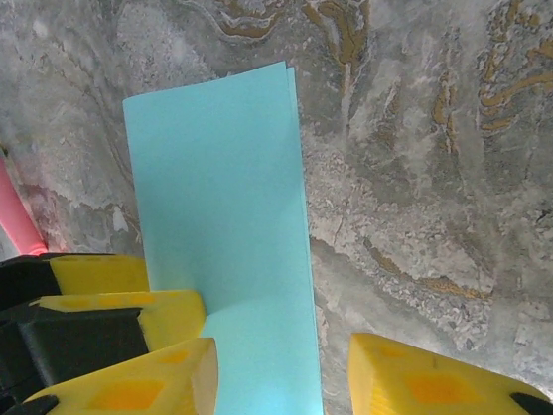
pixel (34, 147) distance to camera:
371mm
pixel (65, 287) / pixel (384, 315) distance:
163mm
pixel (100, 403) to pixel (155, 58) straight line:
176mm
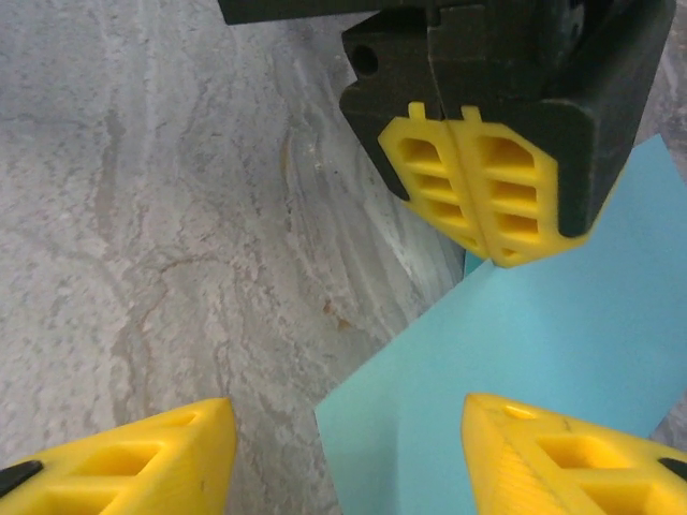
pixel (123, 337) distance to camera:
116mm
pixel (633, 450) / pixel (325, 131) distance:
138mm
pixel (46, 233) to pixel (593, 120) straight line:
136mm
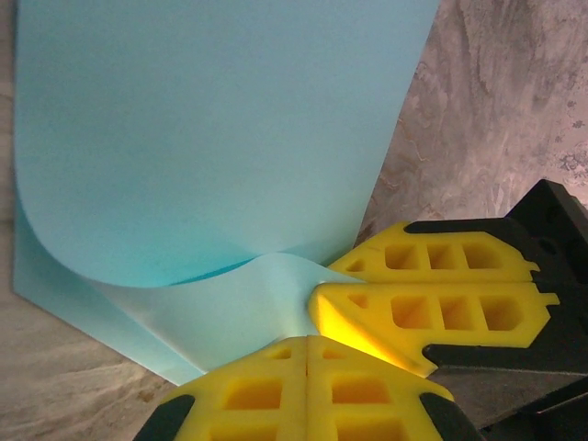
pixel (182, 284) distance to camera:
78mm
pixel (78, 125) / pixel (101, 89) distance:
7mm
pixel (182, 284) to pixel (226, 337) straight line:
21mm
